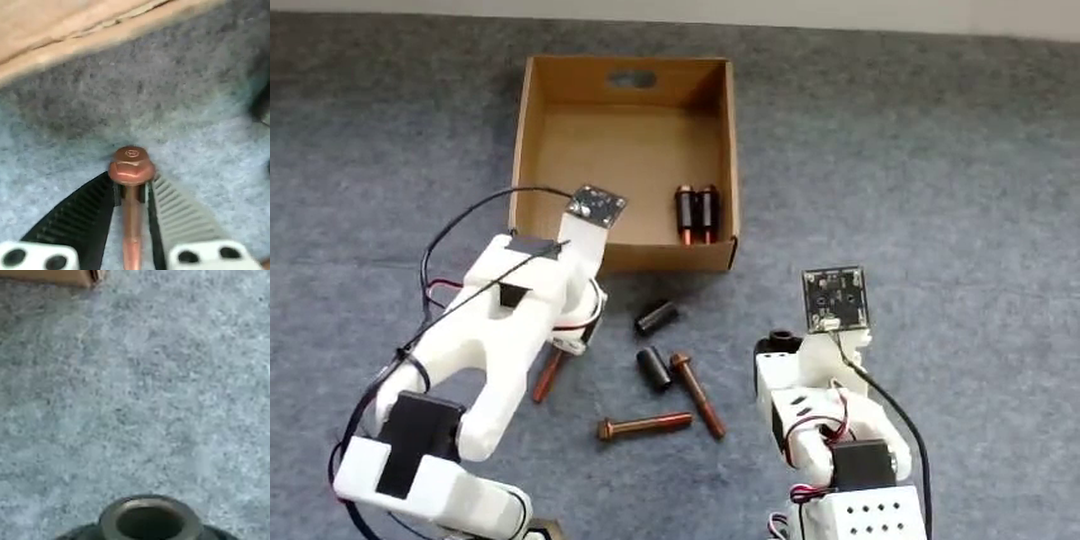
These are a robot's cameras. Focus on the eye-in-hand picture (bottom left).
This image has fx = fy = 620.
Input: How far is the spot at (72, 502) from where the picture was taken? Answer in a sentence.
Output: From where the picture was taken, the spot at (72, 502) is about 17.2 centimeters away.
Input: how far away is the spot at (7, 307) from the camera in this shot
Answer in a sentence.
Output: Along the camera's viewing axis, the spot at (7, 307) is 19.4 centimeters out.
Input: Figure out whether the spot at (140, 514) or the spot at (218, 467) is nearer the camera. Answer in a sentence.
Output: Of the spot at (218, 467) and the spot at (140, 514), the one in front from the camera's view is the spot at (140, 514).
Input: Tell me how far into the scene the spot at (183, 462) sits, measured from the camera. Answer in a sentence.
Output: Along the camera's viewing axis, the spot at (183, 462) is 17.3 centimeters out.
